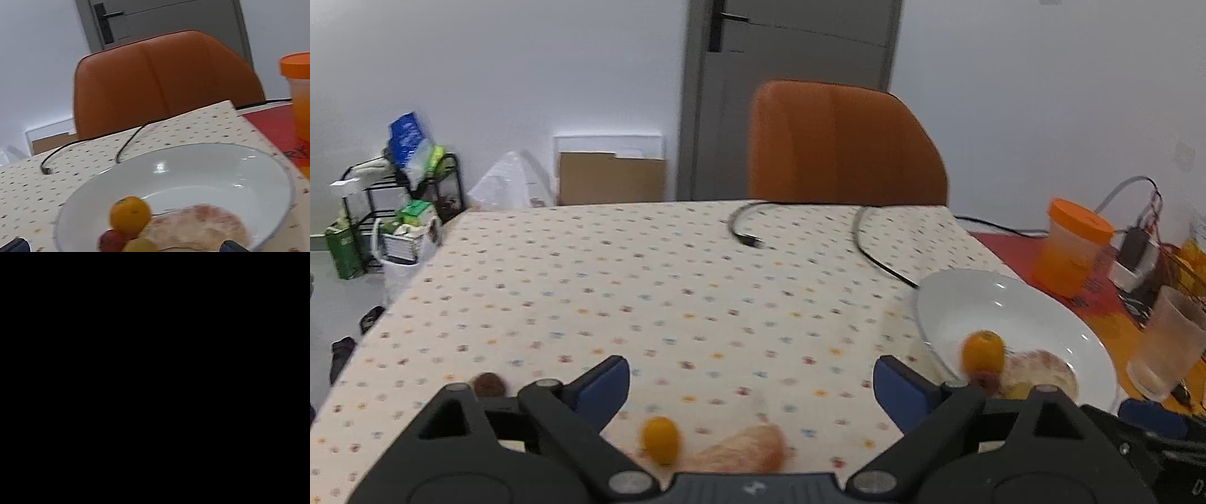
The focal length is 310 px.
Who is nearer to the camera, the peeled pomelo wedge at (198, 229) or the white plate at (260, 176)? Format: JSON

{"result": "peeled pomelo wedge"}

Estimate the distance from the camera to the small red fruit at (112, 244). Measure in millimetres. Roughly is fine. Format: JSON

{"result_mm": 237}

which of point (185, 137) and point (127, 71) does the camera see from farther away
Format: JSON

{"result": "point (127, 71)"}

